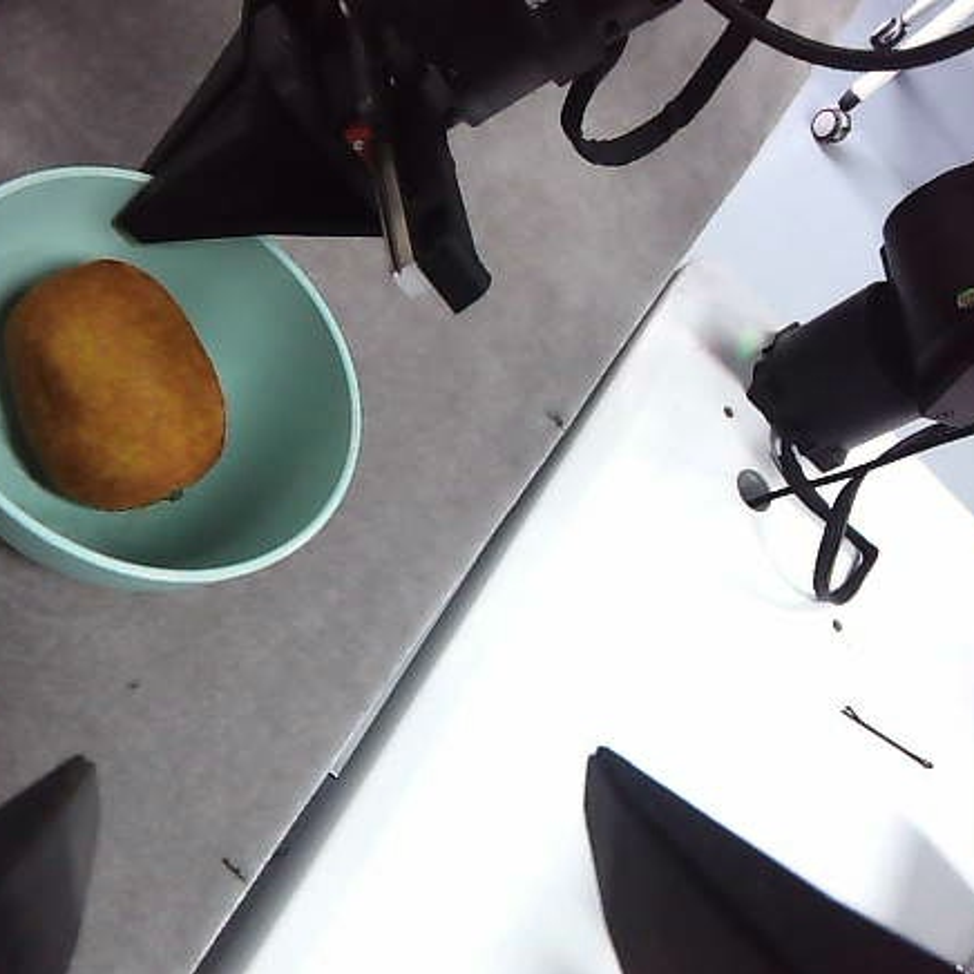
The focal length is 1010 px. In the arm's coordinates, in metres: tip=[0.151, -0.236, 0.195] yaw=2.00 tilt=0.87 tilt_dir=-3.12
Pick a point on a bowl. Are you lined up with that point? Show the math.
Bowl: pixel (271, 336)
Where the gripper would land if lowered vertically: (68, 900)
Gap right in the image ~ 0.035 m
Gap up in the image ~ 0.160 m
Image right, in the arm's axes = (cos(yaw), sin(yaw)) = (cos(2.00), sin(2.00)) = (-0.416, 0.909)
Image up, in the arm's axes = (-sin(yaw), cos(yaw)) = (-0.909, -0.416)
Move = gap right * image right + gap up * image up = 0.035 * (-0.416, 0.909) + 0.160 * (-0.909, -0.416) = (-0.160, -0.035) m
Goal = tip + move = (0.151, -0.236) + (-0.160, -0.035) = (-0.009, -0.271) m
Distance to move = sqrt((-0.160)**2 + (-0.035)**2) = 0.164 m
Lined up (within 0.02 m)? 0.164 >= 0.02, so no
